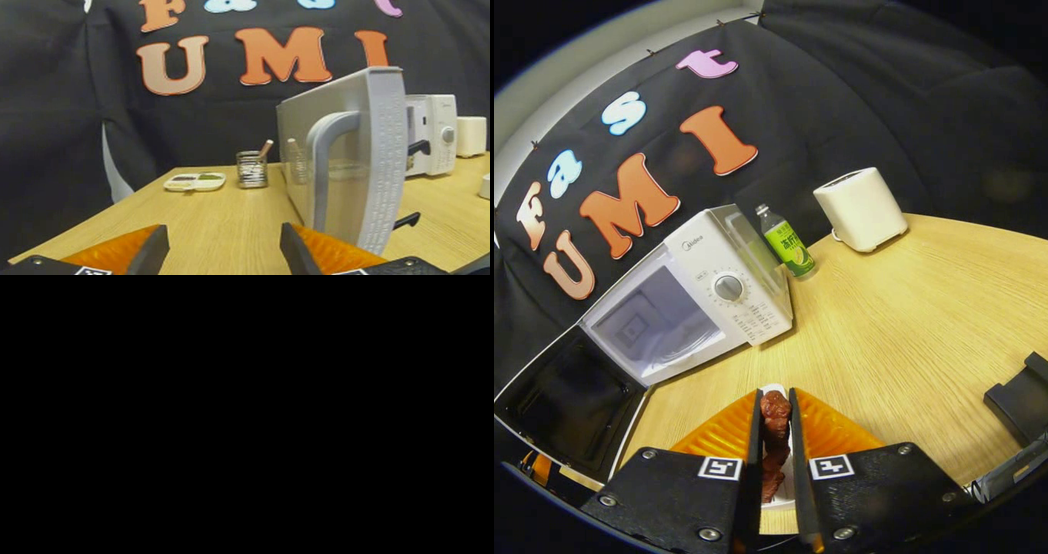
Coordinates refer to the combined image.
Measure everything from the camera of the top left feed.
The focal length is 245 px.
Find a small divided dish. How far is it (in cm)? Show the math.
Location: (195, 182)
Endpoints: (164, 183), (225, 181)
Size in the image = √((225 - 164)² + (183 - 181)²) = 61 px
Real size ≈ 17.1 cm
Distance from the camera = focal length × real size / size in the image = 245 × 17.1 / 61 = 68.7 cm
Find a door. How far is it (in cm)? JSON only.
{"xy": [372, 159], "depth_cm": 13.8}
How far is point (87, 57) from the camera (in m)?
1.092
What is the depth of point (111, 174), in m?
1.081
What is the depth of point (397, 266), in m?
0.067
